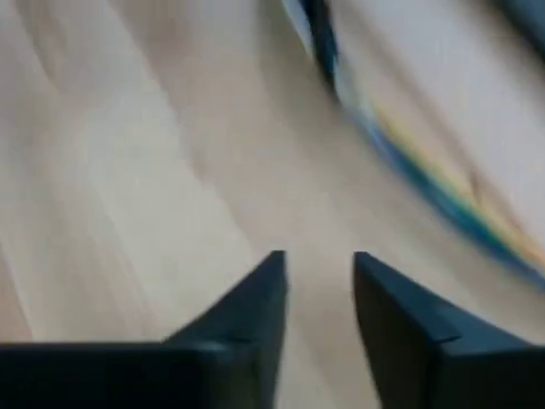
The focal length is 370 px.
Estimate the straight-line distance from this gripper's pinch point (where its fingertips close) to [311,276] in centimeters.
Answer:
3.0

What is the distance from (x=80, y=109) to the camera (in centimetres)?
17.0

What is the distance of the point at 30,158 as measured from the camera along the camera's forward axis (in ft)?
0.541

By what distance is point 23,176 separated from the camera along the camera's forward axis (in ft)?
0.533

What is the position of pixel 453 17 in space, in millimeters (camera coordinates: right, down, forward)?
(84, -86, 166)

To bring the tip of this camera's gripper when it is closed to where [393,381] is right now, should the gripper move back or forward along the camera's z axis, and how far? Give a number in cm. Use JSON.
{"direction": "back", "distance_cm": 3.3}

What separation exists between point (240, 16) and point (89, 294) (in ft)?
0.462

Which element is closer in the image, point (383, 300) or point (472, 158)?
point (383, 300)

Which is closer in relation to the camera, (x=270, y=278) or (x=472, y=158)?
(x=270, y=278)

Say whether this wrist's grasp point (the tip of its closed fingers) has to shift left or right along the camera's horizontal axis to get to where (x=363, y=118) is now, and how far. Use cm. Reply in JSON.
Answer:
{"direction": "right", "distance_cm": 2.4}

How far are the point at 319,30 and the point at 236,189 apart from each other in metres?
0.086

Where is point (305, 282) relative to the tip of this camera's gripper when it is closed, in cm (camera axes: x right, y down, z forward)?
(-0.3, 1.0, 2.9)

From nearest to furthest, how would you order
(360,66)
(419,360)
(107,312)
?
1. (419,360)
2. (107,312)
3. (360,66)

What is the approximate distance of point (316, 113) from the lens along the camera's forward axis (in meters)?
0.158

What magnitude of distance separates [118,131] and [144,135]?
1.2 centimetres

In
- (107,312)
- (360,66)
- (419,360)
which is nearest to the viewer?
(419,360)

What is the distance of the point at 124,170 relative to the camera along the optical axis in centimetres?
15.9

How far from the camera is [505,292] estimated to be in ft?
0.424

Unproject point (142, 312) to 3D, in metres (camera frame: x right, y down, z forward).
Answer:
(-0.049, 0.041, 0.140)

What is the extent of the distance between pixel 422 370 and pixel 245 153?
112 millimetres

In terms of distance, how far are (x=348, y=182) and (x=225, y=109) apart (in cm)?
6.2

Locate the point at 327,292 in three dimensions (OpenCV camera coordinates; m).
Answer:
(0.020, 0.032, 0.135)

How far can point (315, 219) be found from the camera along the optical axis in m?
0.144

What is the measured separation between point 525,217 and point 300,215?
8.6 cm

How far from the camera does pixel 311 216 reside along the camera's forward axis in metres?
0.145

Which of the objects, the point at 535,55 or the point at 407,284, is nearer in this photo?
the point at 407,284

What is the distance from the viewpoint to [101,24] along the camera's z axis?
18.4 centimetres
